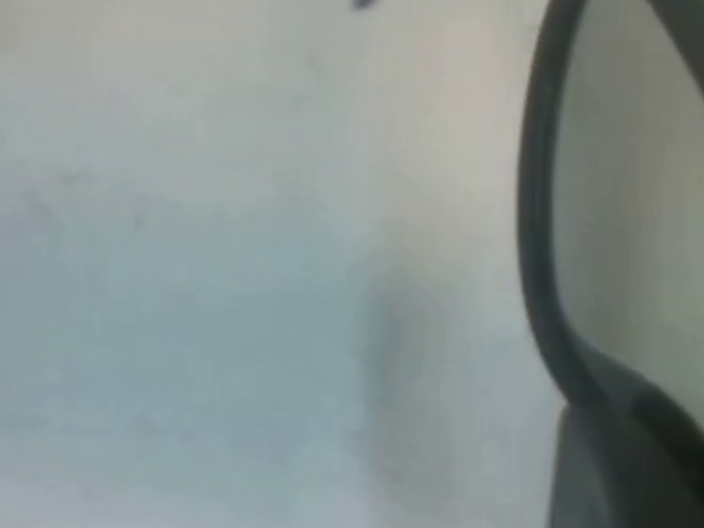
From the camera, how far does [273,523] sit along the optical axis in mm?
181

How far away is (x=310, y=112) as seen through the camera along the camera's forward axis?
0.164m

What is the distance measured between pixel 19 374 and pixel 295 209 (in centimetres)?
5.3

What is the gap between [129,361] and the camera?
0.577 ft

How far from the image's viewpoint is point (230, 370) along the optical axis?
17.5 centimetres

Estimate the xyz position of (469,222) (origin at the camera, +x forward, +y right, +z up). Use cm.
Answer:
(16.6, 1.7, 0.6)

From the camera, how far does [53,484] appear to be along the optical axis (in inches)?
7.18

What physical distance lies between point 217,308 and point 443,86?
48 mm

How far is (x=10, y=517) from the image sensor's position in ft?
0.605

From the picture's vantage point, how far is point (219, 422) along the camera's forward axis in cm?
17.8

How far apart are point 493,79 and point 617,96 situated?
0.017 metres

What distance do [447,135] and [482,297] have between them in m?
0.025

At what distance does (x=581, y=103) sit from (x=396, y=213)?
30 millimetres

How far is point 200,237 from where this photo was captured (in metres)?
0.170

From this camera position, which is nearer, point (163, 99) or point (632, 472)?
point (632, 472)

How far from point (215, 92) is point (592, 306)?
62 mm

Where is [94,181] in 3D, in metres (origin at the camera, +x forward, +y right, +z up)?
(0.169, -0.039, 0.013)

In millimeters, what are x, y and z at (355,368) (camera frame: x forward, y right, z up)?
(174, 1, -16)

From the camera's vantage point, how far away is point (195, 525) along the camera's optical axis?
18.2 cm

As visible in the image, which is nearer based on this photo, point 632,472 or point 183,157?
point 632,472
